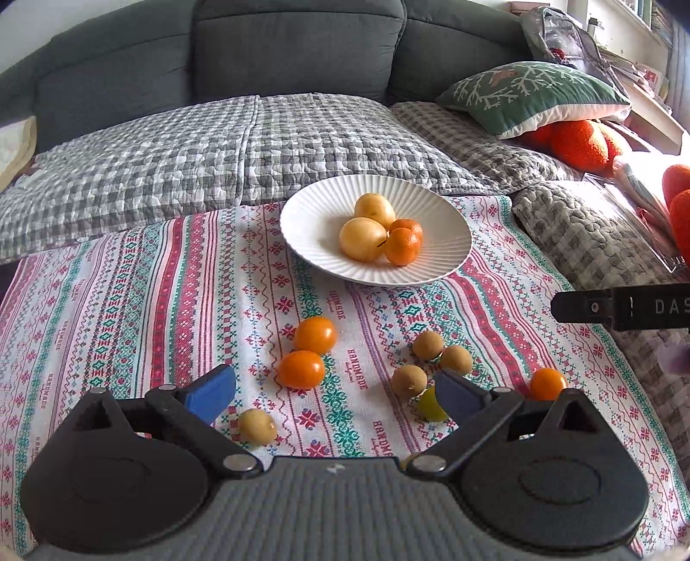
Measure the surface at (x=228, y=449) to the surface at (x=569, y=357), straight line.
0.324 meters
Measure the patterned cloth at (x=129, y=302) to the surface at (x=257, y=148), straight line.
0.283 meters
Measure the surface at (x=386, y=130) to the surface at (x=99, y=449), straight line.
0.585 meters
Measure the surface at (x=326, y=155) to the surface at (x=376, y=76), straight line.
0.519 meters
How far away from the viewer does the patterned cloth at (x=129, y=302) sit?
0.292 meters
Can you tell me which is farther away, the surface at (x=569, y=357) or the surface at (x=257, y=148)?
the surface at (x=257, y=148)
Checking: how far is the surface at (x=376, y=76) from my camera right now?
0.730 meters
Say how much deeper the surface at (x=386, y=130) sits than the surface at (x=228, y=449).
0.450 meters
